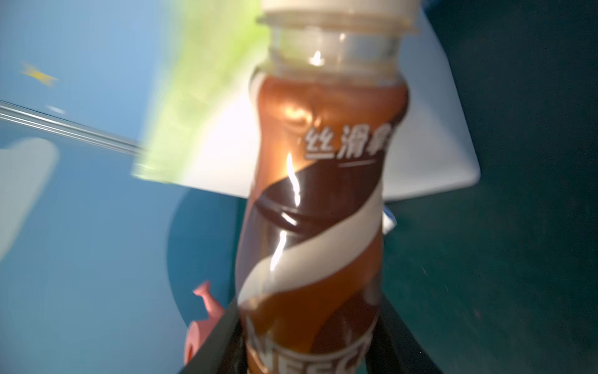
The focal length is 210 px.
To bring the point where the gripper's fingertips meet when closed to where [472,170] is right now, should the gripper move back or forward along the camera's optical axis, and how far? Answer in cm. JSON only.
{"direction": "forward", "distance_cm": 13.5}

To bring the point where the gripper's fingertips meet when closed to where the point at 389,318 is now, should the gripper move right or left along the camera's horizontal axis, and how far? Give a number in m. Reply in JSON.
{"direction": "right", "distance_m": 0.031}

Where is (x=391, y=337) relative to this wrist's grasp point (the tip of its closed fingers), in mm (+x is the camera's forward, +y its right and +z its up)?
(-31, 29, 4)

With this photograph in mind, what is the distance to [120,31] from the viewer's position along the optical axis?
1.260ft

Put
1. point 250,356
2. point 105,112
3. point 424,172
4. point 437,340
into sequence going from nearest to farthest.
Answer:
point 250,356
point 424,172
point 437,340
point 105,112

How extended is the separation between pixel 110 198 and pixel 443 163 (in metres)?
0.805

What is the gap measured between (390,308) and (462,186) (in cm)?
25.6

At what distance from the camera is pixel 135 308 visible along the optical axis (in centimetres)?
56.6

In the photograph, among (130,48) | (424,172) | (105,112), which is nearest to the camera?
(424,172)

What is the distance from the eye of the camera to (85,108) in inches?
21.16

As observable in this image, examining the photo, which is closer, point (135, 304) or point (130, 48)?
point (130, 48)

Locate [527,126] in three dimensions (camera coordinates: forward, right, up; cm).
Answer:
(23.1, 25.1, 4.8)

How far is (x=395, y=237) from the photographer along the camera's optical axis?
0.311m

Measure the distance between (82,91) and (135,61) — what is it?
0.187 meters

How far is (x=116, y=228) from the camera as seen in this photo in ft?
1.954

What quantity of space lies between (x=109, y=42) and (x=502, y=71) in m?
0.642

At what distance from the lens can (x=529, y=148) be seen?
0.741ft

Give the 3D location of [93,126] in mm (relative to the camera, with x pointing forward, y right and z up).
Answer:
(596, -588, 126)

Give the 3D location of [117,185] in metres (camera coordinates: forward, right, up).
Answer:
(0.629, -0.548, -0.033)

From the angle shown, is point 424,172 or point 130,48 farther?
point 130,48

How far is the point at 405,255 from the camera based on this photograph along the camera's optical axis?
29.4 cm

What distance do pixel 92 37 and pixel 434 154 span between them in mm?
589

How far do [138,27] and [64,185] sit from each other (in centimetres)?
47.1

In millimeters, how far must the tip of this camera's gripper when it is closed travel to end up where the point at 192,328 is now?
582

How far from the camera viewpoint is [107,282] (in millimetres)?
550

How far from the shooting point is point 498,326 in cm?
21.1

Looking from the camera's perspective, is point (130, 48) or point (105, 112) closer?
point (130, 48)
